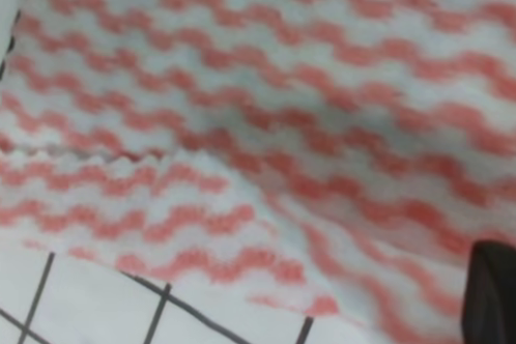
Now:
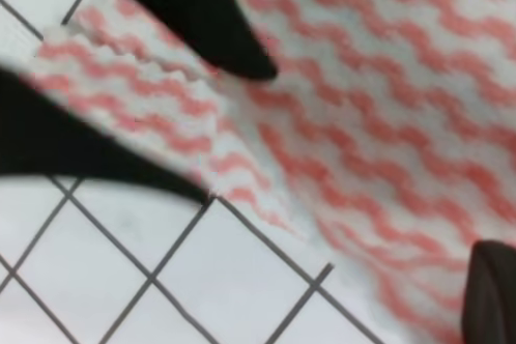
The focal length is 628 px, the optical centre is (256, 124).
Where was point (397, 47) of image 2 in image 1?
[300, 95]
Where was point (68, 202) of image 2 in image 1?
[27, 338]
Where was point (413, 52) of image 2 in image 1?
[318, 96]
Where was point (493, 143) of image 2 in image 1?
[426, 173]
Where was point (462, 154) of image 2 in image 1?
[397, 193]
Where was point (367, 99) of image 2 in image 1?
[286, 159]
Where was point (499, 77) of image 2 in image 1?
[412, 100]
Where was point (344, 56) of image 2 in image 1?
[251, 118]
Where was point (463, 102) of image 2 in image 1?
[383, 136]
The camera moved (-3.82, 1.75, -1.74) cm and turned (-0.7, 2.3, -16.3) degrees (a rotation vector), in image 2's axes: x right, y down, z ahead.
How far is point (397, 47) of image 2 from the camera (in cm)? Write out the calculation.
In image 1: (300, 95)
Lens distortion: small
Without the rotation = (300, 95) rotated by (0.7, -2.3, 16.3) degrees = (283, 97)
Disparity in x = 283 - 397 = -114 px
Pixels from centre = 283 - 256 = 27 px
Depth = (focal length · move right - pixels from centre · move ahead) / disparity = (628 · (-3.82) - 27 · (-1.74)) / (-114) = (-2398.96 - (-46.98)) / (-114) = -2351.98 / (-114) = 20.6 cm
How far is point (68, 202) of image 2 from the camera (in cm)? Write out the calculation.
In image 1: (27, 338)
Lens distortion: small
Without the rotation = (27, 338) rotated by (0.7, -2.3, 16.3) degrees = (-52, 256)
Disparity in x = -52 - 68 = -120 px
Pixels from centre = -52 - 256 = -308 px
Depth = (focal length · move right - pixels from centre · move ahead) / disparity = (628 · (-3.82) - (-308) · (-1.74)) / (-120) = (-2398.96 - 535.92) / (-120) = -2934.88 / (-120) = 24.5 cm
